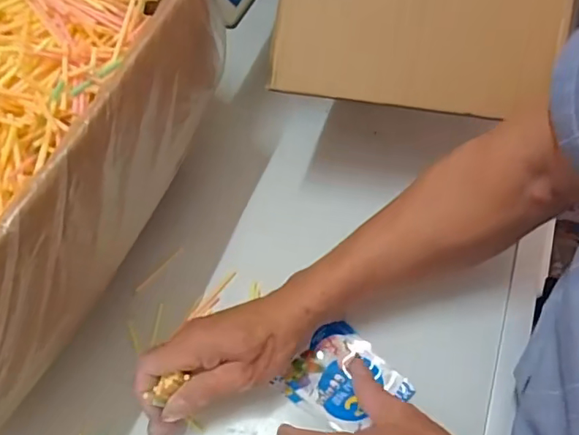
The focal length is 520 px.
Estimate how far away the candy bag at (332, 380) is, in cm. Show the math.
Edge pixels: (326, 324), (407, 401)
Physical span ≈ 9.6 cm
Span in pixels = √((407 − 326)² + (401 − 324)²) = 112 px
Distance = focal length × physical span ÷ span in pixels = 520 × 9.6 ÷ 112 = 44.6 cm
